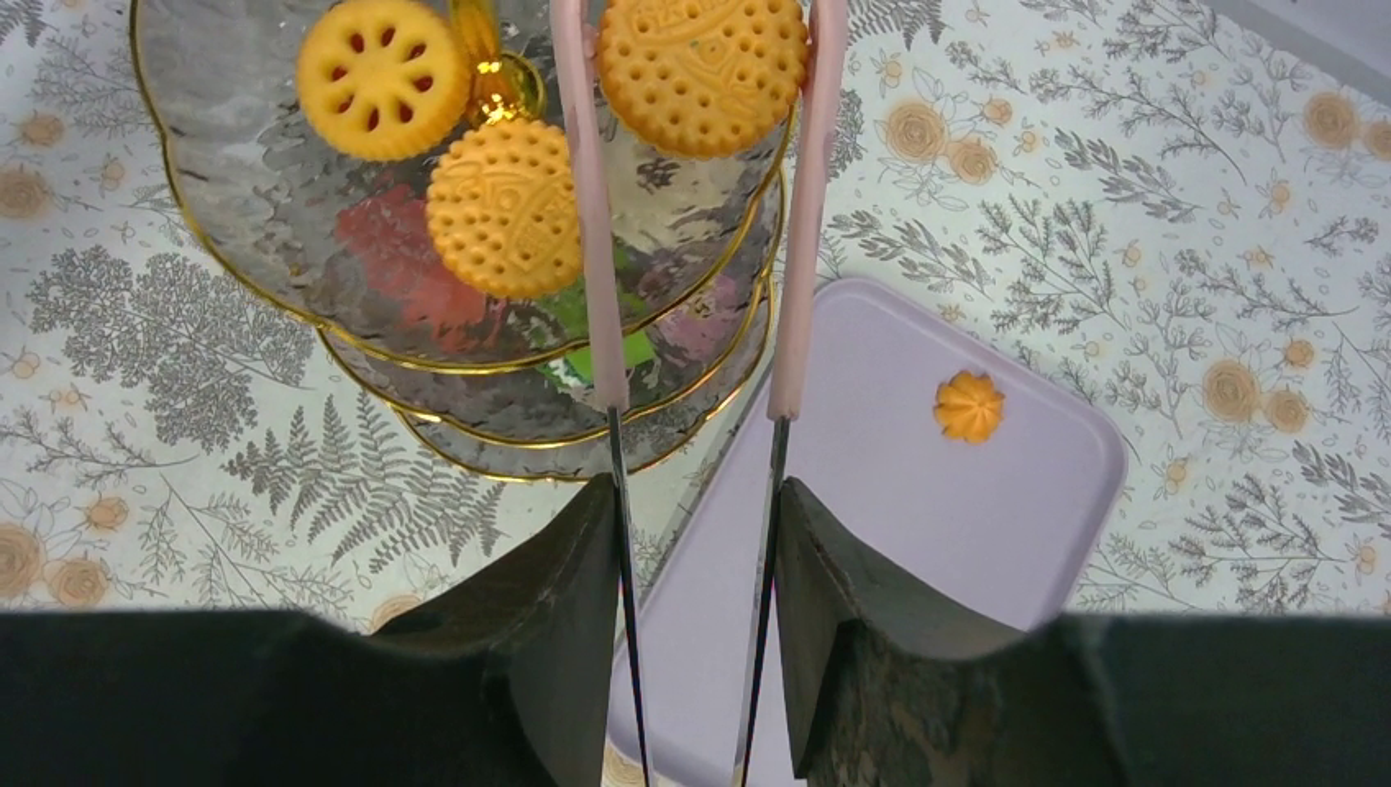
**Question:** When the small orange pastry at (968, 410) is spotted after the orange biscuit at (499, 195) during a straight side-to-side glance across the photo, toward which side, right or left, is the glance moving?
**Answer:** right

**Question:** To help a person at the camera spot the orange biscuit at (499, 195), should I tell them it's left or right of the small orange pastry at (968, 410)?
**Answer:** left

